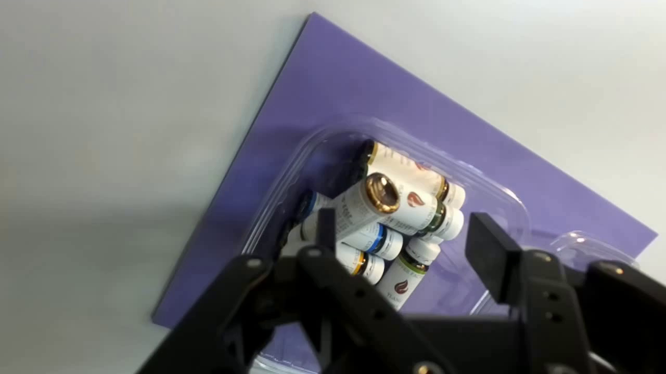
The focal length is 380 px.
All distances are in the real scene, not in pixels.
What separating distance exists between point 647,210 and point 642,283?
0.820 ft

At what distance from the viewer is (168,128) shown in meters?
0.242

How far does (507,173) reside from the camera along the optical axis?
10.88 inches

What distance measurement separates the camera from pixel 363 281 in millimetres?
102

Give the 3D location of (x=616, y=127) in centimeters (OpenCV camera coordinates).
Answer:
(20.0, -4.4, 27.2)

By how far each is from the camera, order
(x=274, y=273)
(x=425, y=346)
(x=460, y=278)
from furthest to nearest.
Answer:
(x=460, y=278) → (x=274, y=273) → (x=425, y=346)

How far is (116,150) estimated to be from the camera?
0.800ft

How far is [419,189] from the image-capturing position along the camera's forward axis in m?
0.245

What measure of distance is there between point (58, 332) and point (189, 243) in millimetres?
130

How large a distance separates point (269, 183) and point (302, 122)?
4.8cm

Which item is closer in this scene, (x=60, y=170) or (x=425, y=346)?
(x=425, y=346)

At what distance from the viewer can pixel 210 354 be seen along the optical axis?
81mm

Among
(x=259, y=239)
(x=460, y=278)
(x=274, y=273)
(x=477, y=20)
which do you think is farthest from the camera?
(x=460, y=278)

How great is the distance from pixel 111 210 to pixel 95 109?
0.223 ft

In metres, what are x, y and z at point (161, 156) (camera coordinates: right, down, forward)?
(-0.113, -0.021, 0.248)

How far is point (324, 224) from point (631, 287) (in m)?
0.097

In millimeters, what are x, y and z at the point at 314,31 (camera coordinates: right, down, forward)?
(-12, -94, 228)

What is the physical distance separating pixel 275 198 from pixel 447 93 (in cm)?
13.6

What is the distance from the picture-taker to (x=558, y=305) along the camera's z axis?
92 mm

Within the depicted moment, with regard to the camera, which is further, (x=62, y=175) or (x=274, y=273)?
(x=62, y=175)

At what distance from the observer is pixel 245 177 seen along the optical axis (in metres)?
0.259

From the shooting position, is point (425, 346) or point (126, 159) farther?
point (126, 159)

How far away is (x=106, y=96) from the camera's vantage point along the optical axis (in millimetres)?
231
